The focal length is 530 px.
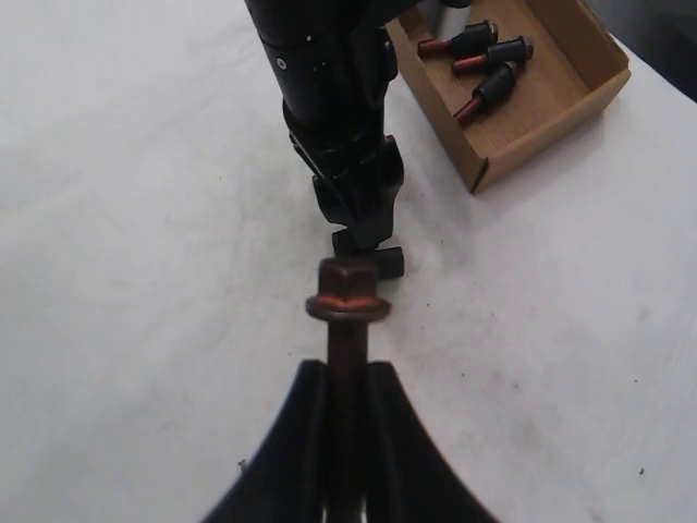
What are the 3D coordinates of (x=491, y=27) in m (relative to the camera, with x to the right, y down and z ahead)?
(0.097, -0.146, 0.387)

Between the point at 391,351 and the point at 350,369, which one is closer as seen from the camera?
the point at 350,369

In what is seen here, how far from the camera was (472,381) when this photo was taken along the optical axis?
321 millimetres

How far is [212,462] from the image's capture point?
0.31m

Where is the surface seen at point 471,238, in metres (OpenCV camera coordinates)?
(0.073, 0.001, 0.342)

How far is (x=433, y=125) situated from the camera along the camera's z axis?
36.3 cm

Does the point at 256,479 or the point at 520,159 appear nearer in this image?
the point at 256,479

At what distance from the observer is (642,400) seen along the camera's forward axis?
1.047 ft

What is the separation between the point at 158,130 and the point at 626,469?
1.151 feet

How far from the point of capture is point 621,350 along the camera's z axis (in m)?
0.33

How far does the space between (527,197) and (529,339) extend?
8.9 cm

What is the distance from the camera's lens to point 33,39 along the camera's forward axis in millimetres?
396

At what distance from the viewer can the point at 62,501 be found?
30.8cm

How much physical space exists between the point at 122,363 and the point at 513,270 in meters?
0.24

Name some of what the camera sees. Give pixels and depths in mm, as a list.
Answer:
- tabletop (132, 218): 352 mm
- box (550, 135): 345 mm
- bolt (346, 304): 115 mm

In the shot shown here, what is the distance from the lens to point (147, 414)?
321 mm

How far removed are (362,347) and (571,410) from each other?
24.6 cm

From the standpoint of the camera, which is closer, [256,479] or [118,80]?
[256,479]
